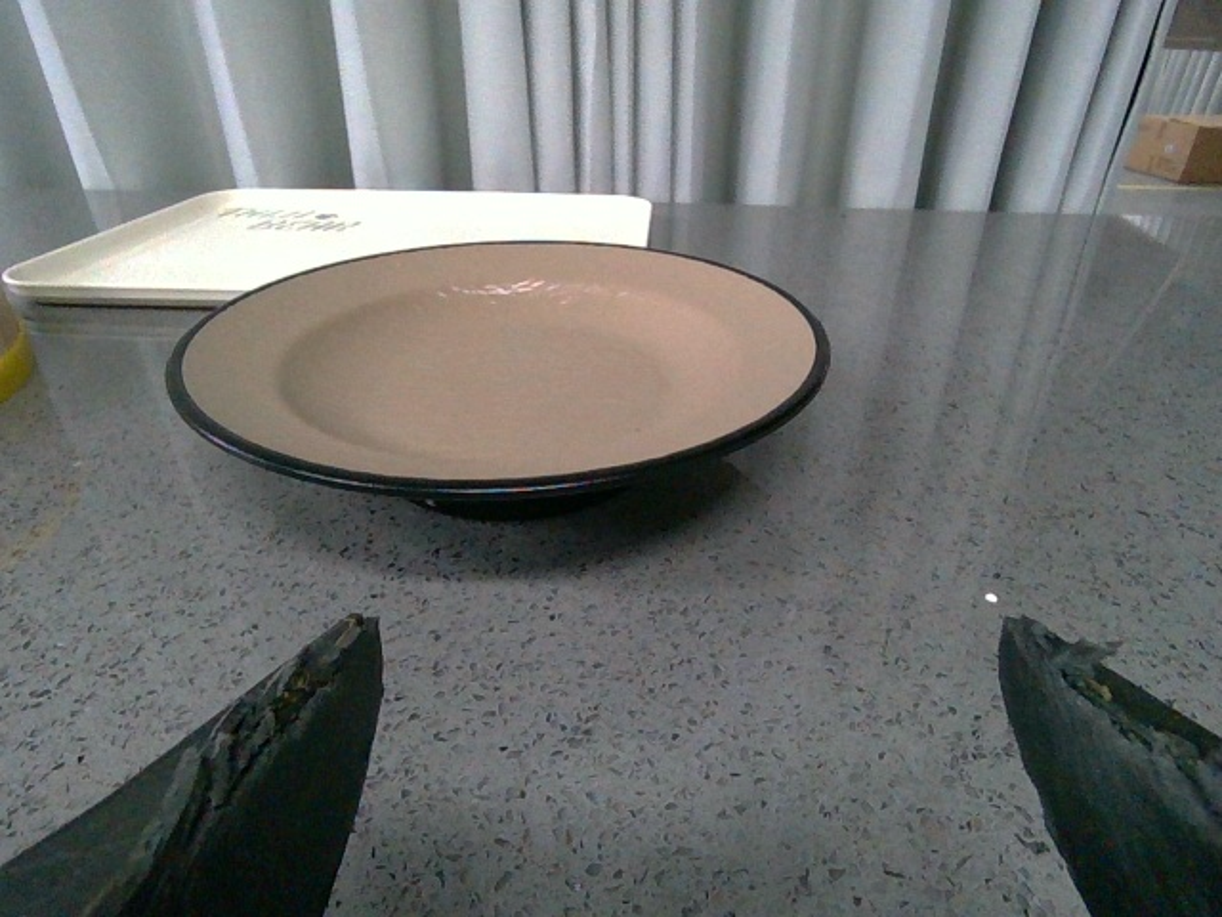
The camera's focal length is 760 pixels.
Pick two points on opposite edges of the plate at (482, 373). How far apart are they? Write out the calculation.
Physical span ~ 20.4 cm
Opposite edges: (173, 402), (827, 343)
Span in pixels = sqrt((827 - 173)**2 + (402 - 343)**2) = 657 px
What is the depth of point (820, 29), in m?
0.63
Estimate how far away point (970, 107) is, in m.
0.64
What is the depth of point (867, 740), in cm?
17.5
